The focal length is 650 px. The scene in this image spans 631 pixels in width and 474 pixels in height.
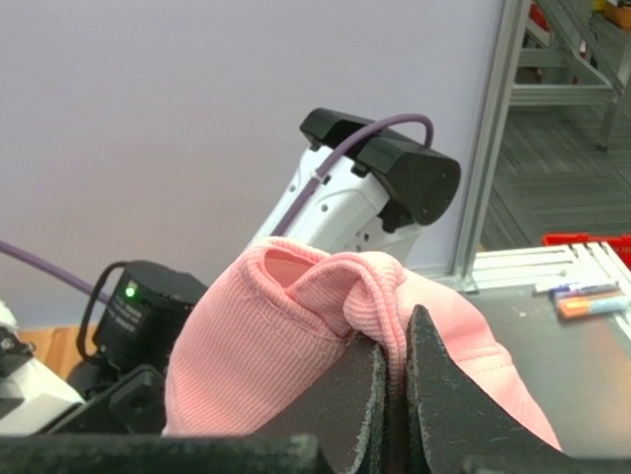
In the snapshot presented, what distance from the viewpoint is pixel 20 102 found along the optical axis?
0.776 meters

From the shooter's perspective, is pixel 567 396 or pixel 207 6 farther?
pixel 567 396

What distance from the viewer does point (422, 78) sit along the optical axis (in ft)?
2.719

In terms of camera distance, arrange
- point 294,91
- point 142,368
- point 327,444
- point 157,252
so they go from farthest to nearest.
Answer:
1. point 157,252
2. point 294,91
3. point 142,368
4. point 327,444

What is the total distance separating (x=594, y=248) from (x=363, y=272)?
1090 mm

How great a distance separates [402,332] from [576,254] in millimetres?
1066

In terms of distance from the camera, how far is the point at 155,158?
842 millimetres

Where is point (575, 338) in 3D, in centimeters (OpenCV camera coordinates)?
(38.9, 15.2, 92.5)

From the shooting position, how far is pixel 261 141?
85.0cm

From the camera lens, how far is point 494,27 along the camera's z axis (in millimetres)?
800

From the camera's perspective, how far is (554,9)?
121.45 inches

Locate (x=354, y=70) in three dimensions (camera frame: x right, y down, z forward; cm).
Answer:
(5.1, -20.8, 80.9)

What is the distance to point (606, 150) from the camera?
3159 millimetres

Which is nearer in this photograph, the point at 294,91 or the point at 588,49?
the point at 294,91

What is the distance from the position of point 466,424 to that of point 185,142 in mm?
788

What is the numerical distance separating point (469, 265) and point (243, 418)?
3.019 ft

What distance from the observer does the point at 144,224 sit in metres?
0.895
